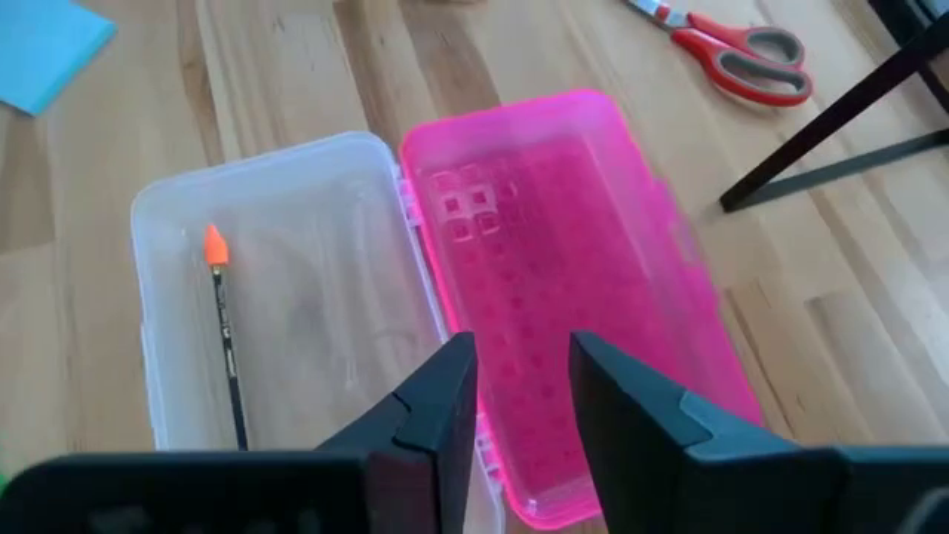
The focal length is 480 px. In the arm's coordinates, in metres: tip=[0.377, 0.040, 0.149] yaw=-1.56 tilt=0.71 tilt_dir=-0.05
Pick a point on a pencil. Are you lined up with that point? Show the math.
Pencil: pixel (224, 334)
Going straight down, the gripper lands at: (485, 405)
Offset right in the image ≈ -0.140 m
Offset up in the image ≈ 0.035 m
Image right, in the arm's axes = (cos(yaw), sin(yaw)) = (cos(-1.56), sin(-1.56)) = (0.011, -1.000)
Image up, in the arm's axes = (-sin(yaw), cos(yaw)) = (1.000, 0.011)
Move = offset right × image right + offset up × image up = -0.140 × (0.011, -1.000) + 0.035 × (1.000, 0.011) = (0.033, 0.140) m
Target = tip + move = (0.377, 0.040) + (0.033, 0.140) = (0.410, 0.180) m
Length of the move = √(0.033² + 0.140²) = 0.144 m
Lined up (within 0.02 m)? 0.144 ≥ 0.02, so no
